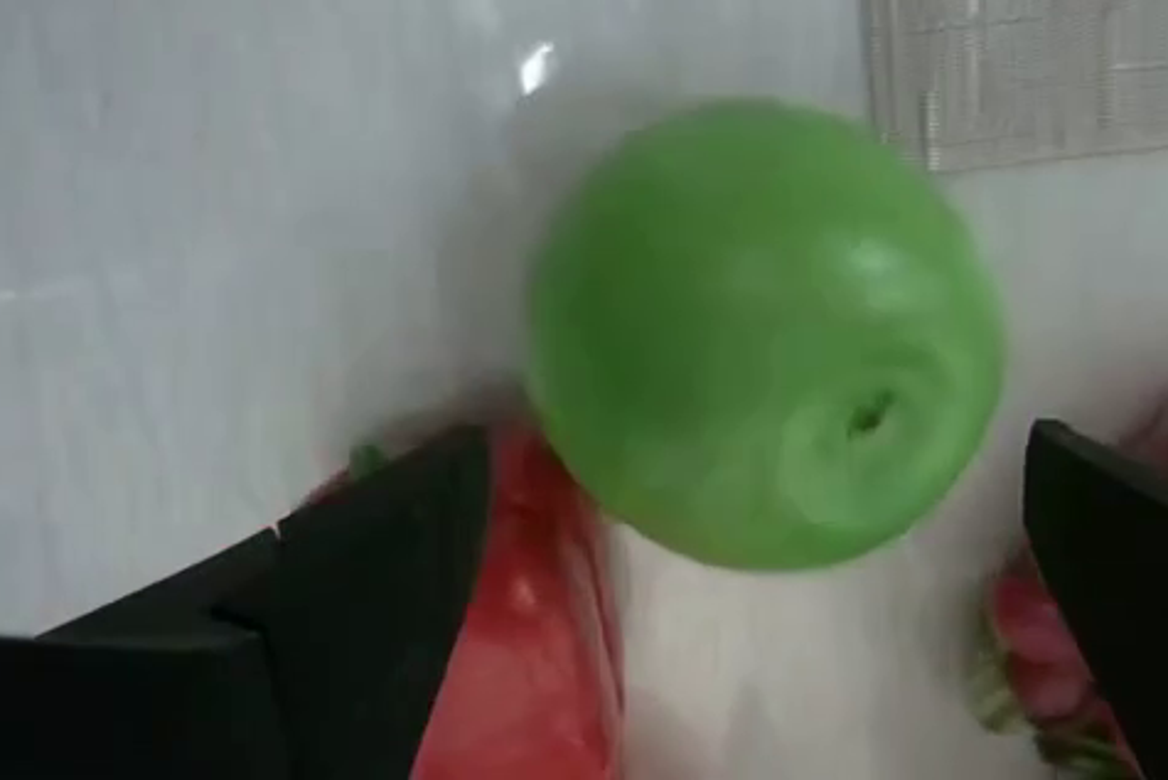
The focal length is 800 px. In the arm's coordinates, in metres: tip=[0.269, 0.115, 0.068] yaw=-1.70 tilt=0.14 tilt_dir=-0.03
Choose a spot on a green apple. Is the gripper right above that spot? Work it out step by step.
Green apple: pixel (765, 333)
Going straight down, the gripper lands at: (774, 465)
Gap right in the image ≈ -0.001 m
Gap up in the image ≈ 0.019 m
Image right, in the arm's axes = (cos(yaw), sin(yaw)) = (cos(-1.70), sin(-1.70)) = (-0.129, -0.992)
Image up, in the arm's axes = (-sin(yaw), cos(yaw)) = (0.992, -0.129)
Move = gap right × image right + gap up × image up = -0.001 × (-0.129, -0.992) + 0.019 × (0.992, -0.129) = (0.019, -0.001) m
Goal = tip + move = (0.269, 0.115) + (0.019, -0.001) = (0.288, 0.114) m
Distance to move = √(0.019² + (-0.001)²) = 0.019 m
Lined up (within 0.02 m)? 0.019 < 0.02, so yes
